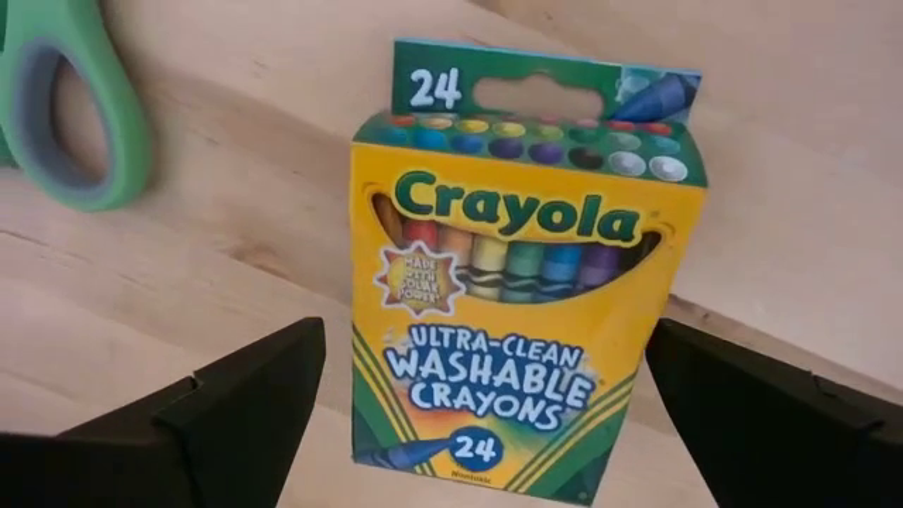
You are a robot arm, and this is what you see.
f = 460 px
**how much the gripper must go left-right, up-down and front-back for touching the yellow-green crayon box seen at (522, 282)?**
3 millimetres right, 17 millimetres up and 10 millimetres back.

